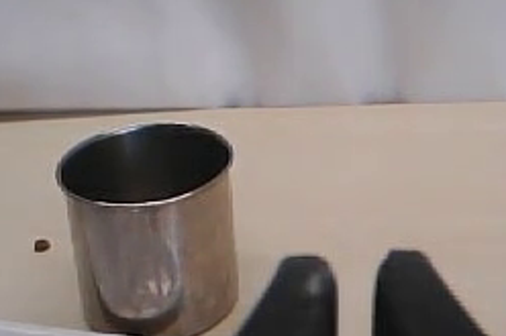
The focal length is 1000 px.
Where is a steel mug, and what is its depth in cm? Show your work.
Location: (166, 208)
Opposite edges: (73, 235), (232, 228)
Span in pixels = sqrt((232 - 73)^2 + (235 - 228)^2) = 159 px
Physical span ≈ 7.4 cm
Depth = focal length * physical span / span in pixels = 1000 * 7.4 / 159 = 46.5 cm
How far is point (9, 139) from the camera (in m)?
0.700
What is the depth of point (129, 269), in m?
0.460
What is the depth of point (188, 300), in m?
0.475
